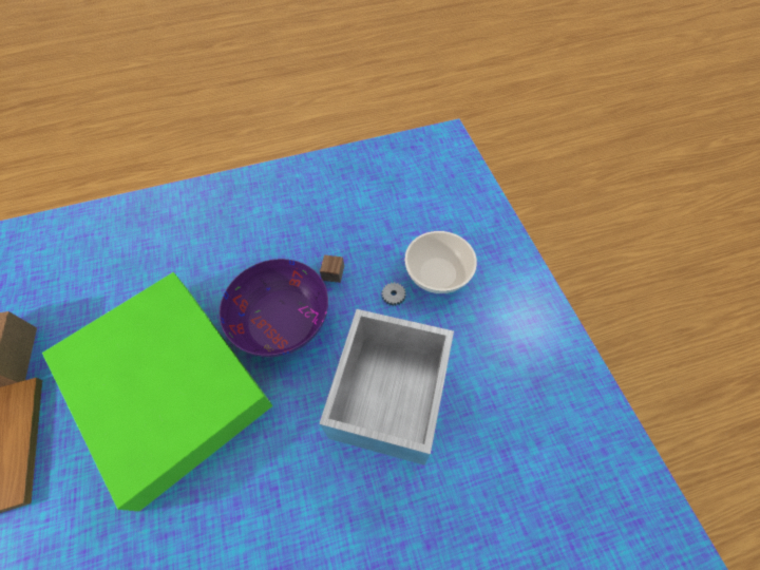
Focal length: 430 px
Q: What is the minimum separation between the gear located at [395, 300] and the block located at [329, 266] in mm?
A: 64
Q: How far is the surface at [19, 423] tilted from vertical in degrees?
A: 90
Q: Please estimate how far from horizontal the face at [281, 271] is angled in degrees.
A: 62
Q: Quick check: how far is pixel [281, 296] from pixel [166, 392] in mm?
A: 194
